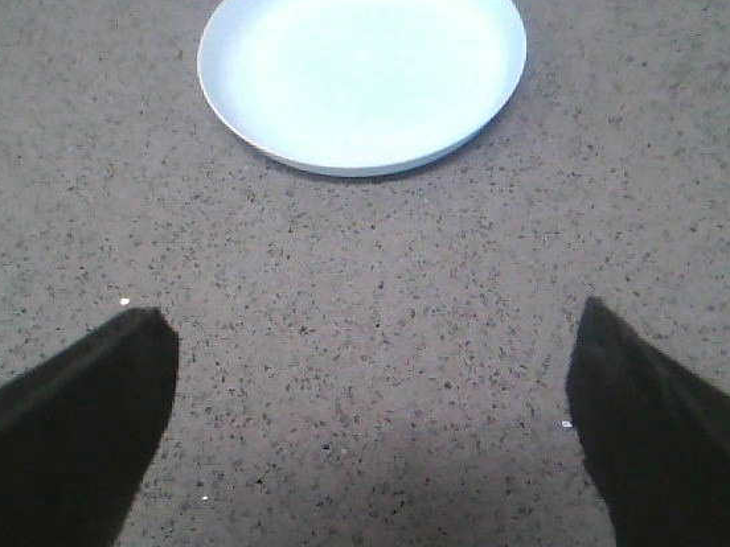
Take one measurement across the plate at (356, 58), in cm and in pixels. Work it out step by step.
Real size ≈ 18.1 cm
Edges: (197, 59), (524, 59)
Apparent size = 524 − 197 = 327 px
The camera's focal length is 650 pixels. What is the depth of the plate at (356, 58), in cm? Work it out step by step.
Depth = focal length × real size ÷ apparent size = 650 × 18.1 ÷ 327 = 36.0 cm
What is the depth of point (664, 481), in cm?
8.1
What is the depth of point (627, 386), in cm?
9.1
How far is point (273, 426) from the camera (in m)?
0.27
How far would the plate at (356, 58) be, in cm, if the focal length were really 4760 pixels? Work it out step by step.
Depth = focal length × real size ÷ apparent size = 4760 × 18.1 ÷ 327 = 263.5 cm
